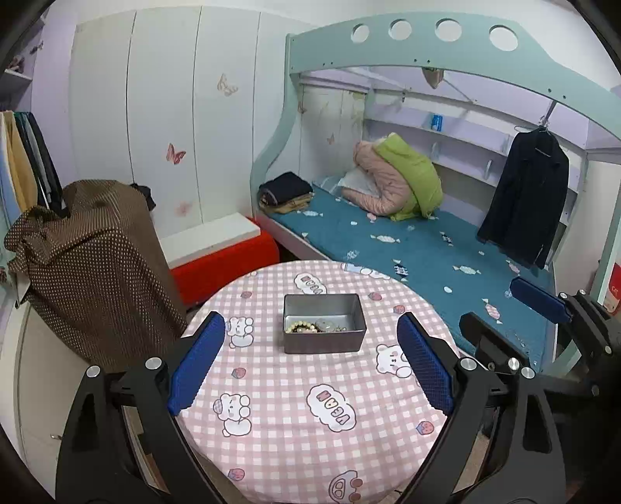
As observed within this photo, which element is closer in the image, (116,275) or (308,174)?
(116,275)

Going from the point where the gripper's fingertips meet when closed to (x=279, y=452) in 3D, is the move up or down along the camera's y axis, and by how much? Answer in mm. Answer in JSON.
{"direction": "down", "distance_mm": 263}

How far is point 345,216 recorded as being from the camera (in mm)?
1508

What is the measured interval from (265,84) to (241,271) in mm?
1216

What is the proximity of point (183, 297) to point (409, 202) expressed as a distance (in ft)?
4.900

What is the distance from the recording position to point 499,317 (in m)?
0.776

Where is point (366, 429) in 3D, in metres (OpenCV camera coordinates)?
(0.087, 0.281, 0.287)

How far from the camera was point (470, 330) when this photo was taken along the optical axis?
0.111 m

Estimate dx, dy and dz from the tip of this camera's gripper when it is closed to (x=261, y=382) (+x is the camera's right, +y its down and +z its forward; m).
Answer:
(-0.082, 0.192, 0.225)

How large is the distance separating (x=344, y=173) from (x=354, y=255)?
1.187 metres

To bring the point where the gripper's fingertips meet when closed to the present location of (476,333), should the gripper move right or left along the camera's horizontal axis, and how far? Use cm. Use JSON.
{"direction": "right", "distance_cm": 9.6}

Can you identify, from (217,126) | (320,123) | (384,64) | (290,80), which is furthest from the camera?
(320,123)

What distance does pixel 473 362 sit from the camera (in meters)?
0.067

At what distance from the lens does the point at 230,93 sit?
1.157 m

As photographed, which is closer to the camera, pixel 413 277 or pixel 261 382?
pixel 261 382

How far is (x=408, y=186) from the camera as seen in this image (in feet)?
4.597

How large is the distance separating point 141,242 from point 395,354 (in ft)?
2.684

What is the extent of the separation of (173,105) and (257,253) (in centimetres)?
103.6

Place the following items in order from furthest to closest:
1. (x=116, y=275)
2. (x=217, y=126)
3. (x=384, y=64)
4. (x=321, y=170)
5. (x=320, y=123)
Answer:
(x=321, y=170) > (x=320, y=123) > (x=217, y=126) > (x=384, y=64) > (x=116, y=275)

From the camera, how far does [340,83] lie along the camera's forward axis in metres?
1.565

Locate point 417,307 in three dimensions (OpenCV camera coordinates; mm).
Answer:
(253, 135, 510)

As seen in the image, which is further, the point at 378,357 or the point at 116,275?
the point at 116,275

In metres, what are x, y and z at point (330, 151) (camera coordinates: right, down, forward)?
(0.165, -0.824, 1.870)

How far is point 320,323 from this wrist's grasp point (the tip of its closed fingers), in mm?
355

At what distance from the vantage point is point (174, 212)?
129.5 centimetres

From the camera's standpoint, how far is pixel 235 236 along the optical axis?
1.333 meters

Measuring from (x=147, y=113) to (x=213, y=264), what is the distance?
0.954 m
